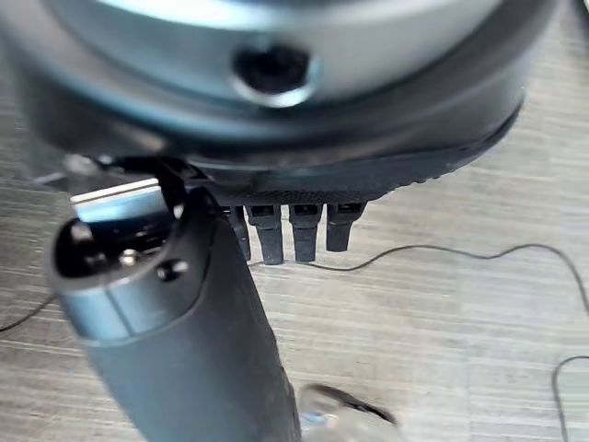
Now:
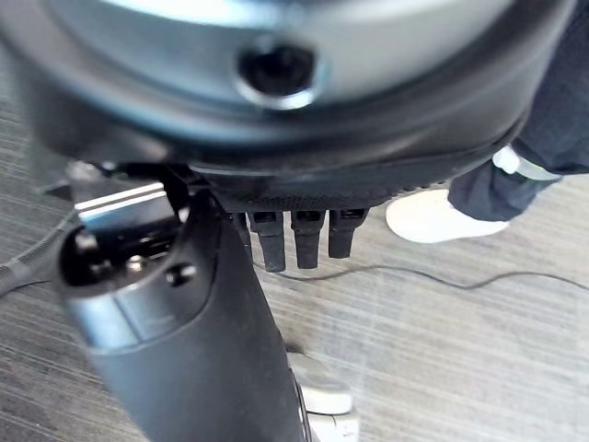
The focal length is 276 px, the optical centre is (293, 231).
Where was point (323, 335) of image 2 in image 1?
hidden
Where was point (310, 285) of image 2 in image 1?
hidden
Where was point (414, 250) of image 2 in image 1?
hidden
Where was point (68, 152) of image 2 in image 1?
on the gripper
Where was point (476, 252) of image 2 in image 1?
hidden
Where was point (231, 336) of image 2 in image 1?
on the gripper
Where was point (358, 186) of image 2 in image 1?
on the gripper
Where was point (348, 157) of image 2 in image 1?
on the gripper
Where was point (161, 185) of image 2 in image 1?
moved
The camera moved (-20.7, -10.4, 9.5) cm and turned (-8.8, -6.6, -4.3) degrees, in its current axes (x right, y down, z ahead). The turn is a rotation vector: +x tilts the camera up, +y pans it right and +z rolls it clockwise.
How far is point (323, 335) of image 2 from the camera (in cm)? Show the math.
In image 1: hidden, so can't triangulate
Estimated depth ≈ 50.5 cm
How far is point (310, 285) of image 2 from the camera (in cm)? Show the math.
In image 1: hidden, so can't triangulate
Estimated depth ≈ 53.0 cm
